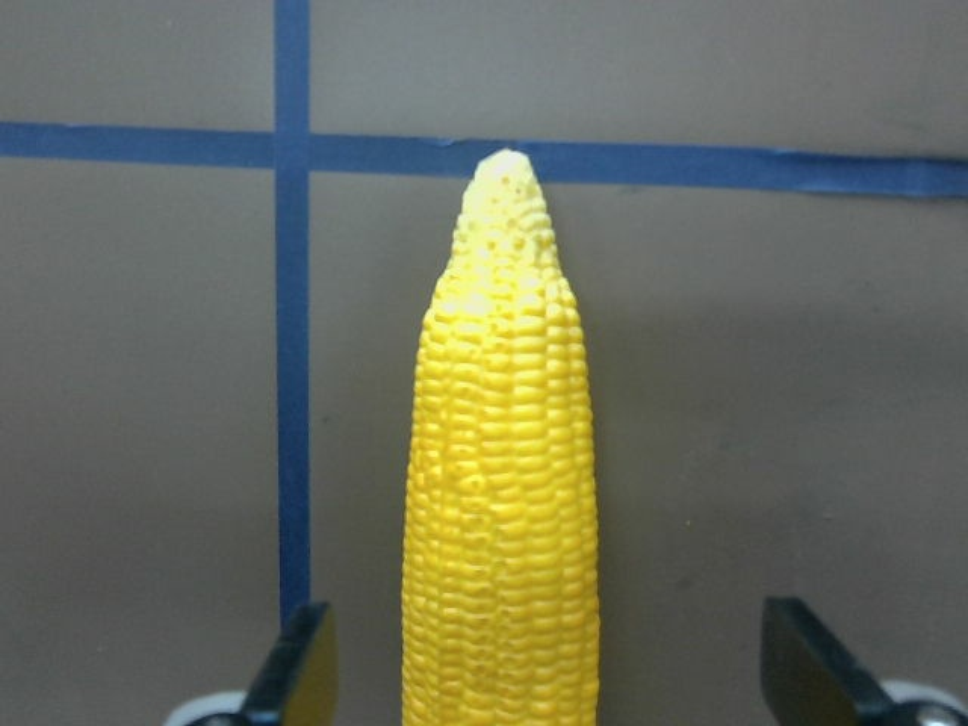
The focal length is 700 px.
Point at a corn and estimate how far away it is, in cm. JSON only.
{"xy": [502, 515], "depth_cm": 15.5}
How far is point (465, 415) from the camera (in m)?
0.15
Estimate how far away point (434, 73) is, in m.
0.18
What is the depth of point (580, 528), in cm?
16.3
